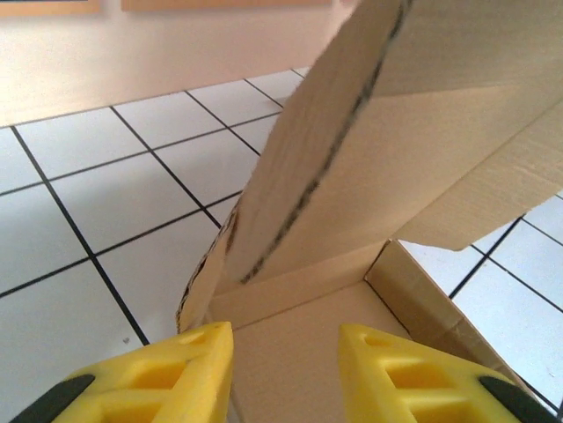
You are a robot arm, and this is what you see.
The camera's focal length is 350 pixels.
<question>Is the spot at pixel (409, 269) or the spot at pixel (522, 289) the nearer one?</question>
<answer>Pretty sure it's the spot at pixel (409, 269).</answer>
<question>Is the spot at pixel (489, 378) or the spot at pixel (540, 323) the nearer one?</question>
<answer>Pretty sure it's the spot at pixel (489, 378).</answer>
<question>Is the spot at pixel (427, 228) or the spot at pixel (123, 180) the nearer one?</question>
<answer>Pretty sure it's the spot at pixel (427, 228).</answer>
